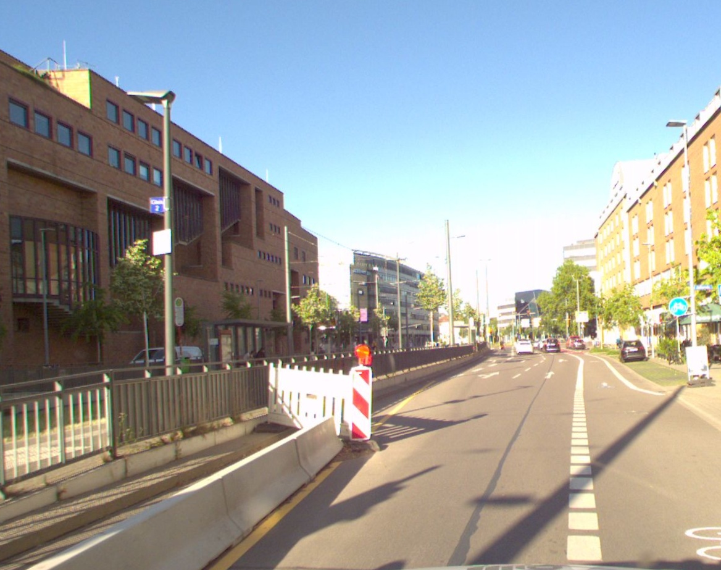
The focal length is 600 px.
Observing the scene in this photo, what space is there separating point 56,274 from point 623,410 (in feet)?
138

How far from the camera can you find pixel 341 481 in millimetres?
6829

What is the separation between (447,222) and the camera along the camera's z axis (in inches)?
1643

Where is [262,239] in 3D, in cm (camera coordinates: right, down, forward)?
(-1025, -501, 7539)

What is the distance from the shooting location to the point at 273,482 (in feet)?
19.8

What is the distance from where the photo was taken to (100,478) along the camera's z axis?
22.5ft

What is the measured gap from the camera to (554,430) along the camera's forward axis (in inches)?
384

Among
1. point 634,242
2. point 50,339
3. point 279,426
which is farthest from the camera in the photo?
point 634,242

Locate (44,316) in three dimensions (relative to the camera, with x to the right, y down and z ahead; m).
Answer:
(-18.57, 2.16, 42.90)

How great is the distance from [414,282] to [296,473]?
35637 mm

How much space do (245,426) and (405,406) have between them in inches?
226

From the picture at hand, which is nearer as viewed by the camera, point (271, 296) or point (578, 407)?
point (578, 407)

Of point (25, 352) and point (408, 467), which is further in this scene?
point (25, 352)

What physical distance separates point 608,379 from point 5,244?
1364 inches

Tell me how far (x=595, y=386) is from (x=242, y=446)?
47.6 feet

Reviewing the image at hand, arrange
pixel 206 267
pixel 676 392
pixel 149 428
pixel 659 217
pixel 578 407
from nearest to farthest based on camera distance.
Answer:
pixel 149 428
pixel 578 407
pixel 676 392
pixel 659 217
pixel 206 267

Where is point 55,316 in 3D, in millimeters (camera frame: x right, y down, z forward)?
(-17958, 2180, 42928)

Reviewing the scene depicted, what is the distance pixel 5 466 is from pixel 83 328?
1538 inches

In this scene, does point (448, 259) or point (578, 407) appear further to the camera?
point (448, 259)

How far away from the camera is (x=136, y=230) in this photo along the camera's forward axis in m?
54.7

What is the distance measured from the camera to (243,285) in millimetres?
69372

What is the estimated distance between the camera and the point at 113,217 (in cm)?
5185

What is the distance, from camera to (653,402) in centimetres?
1376
